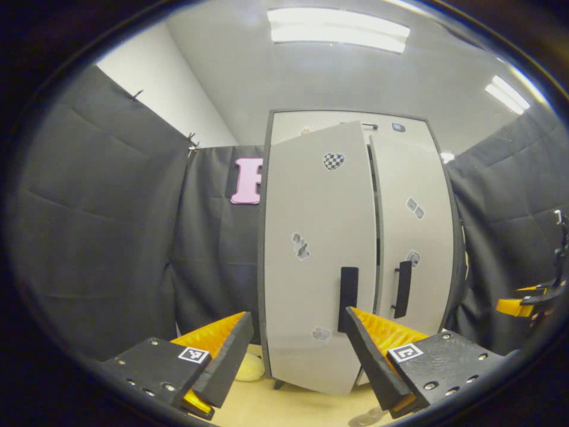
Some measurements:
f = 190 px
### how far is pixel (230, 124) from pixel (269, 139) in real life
About 2602 mm.

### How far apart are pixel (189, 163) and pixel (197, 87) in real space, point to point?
About 1570 mm.

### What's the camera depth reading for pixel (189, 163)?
About 1171 mm.

